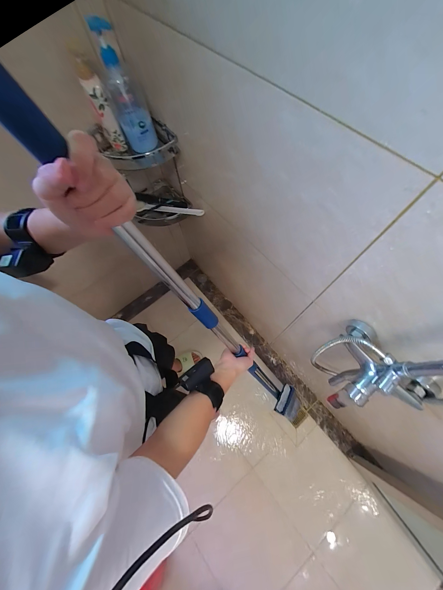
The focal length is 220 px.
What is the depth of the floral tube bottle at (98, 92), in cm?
53.2
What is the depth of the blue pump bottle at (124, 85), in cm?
52.7
